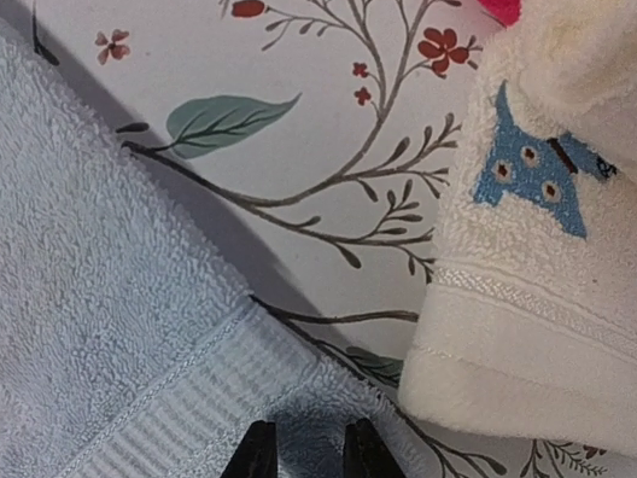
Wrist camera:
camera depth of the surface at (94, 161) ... 9cm
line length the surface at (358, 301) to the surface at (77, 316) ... 8cm
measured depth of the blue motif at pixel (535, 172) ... 8cm
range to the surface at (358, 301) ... 10cm
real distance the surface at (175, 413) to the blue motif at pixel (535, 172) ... 11cm
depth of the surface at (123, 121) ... 9cm
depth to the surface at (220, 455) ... 10cm
